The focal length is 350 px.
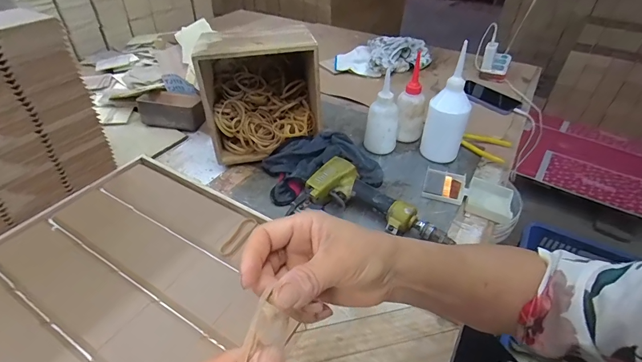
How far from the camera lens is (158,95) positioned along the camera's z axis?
773 mm

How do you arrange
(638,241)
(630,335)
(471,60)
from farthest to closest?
1. (638,241)
2. (471,60)
3. (630,335)

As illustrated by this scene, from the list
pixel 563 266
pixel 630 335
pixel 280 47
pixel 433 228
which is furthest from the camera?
pixel 280 47

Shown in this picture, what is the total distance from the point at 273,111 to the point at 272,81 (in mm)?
61

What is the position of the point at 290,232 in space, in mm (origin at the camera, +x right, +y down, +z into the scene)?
(-22, 36, 244)

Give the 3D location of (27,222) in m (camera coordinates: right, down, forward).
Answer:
(-0.450, 0.063, 0.529)

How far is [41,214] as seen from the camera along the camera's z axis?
0.541 meters

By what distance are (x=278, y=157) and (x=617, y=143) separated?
71.25 inches

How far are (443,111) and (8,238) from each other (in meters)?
0.708

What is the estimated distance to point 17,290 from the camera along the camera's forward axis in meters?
0.449

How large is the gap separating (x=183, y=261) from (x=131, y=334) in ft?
0.356

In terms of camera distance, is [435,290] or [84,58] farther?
[84,58]

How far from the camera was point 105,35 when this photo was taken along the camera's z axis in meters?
1.062

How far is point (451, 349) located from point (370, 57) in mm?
760

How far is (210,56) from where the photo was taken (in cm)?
53.6

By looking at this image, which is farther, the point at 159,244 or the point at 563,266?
the point at 159,244

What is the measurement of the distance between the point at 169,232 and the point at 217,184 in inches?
4.92

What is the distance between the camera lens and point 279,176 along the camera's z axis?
626 millimetres

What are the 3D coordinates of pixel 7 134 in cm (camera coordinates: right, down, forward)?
(-42.3, -6.3, 46.7)

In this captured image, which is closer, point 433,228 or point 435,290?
point 435,290

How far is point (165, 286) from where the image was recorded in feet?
1.480

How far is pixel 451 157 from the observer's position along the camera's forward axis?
2.510ft

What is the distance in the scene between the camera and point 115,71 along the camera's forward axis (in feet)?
3.140
